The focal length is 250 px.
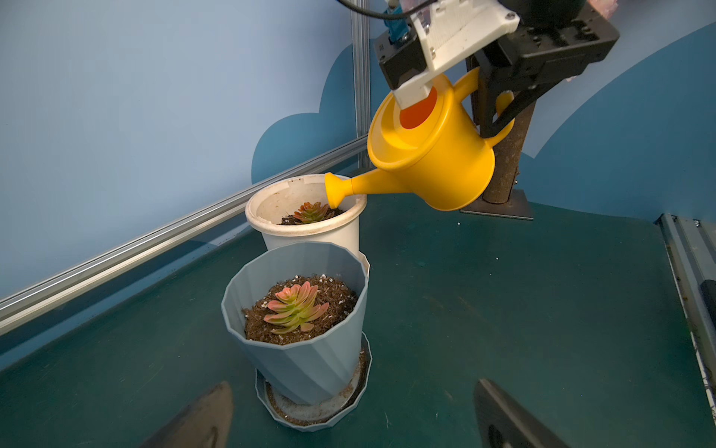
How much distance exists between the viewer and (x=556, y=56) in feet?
0.510

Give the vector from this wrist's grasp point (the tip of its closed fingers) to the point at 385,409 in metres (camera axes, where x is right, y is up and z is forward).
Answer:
(0.034, -0.115, 0.171)

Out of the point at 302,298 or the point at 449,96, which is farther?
the point at 302,298

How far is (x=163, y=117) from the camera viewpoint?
399 mm

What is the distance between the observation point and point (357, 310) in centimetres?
20.8

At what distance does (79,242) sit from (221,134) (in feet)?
0.867

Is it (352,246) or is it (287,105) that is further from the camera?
(287,105)

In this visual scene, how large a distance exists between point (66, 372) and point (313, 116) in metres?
0.606

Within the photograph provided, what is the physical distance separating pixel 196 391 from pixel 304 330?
0.169 m

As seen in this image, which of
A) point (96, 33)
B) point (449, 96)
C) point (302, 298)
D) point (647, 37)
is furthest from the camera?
point (647, 37)

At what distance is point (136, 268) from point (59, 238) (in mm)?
96

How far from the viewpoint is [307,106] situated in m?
0.603

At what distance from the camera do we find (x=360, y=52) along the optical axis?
2.186 feet

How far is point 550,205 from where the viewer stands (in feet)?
1.963

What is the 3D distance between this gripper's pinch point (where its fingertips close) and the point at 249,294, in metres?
0.202

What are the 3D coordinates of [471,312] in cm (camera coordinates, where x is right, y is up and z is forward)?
(16.8, -9.3, 35.6)

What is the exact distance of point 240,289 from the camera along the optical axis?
0.254 m

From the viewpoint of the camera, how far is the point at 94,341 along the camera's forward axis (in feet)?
1.156

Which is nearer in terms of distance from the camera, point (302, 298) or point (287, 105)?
point (302, 298)

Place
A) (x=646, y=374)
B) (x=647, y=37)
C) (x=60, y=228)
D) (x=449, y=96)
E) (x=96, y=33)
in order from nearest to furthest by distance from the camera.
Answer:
1. (x=449, y=96)
2. (x=646, y=374)
3. (x=96, y=33)
4. (x=60, y=228)
5. (x=647, y=37)

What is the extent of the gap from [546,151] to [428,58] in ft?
1.782

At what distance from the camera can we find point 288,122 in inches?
22.66

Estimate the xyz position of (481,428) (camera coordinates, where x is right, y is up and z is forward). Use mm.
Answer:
(42, -57, 82)

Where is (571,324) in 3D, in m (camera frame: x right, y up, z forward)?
(0.291, -0.102, 0.333)

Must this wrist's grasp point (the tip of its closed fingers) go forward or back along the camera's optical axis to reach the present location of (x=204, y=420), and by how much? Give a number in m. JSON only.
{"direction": "back", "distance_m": 0.020}

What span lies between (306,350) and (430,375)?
0.583 feet

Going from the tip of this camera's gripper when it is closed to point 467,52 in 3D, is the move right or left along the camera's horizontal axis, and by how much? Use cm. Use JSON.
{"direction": "right", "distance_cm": 7.8}
